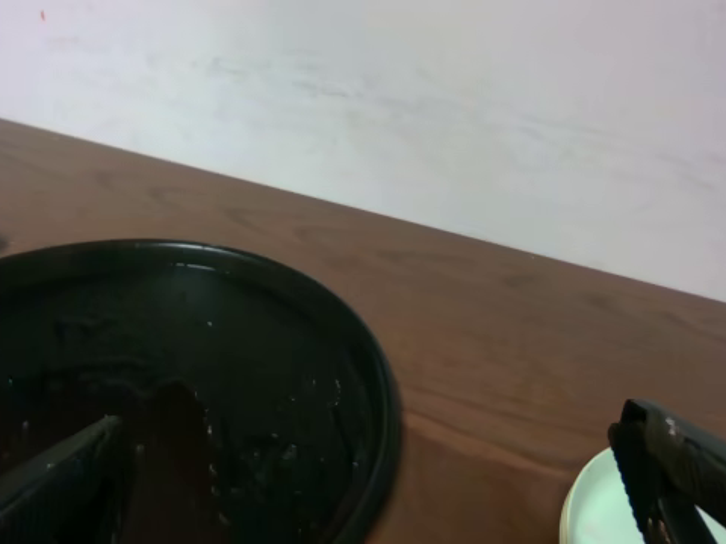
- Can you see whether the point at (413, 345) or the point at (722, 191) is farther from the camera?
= point at (722, 191)
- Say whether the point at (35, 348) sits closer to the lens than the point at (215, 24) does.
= Yes.
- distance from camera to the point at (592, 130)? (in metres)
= 0.526
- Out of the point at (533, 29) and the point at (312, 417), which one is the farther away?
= point at (533, 29)
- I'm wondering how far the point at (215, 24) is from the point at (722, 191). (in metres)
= 0.602
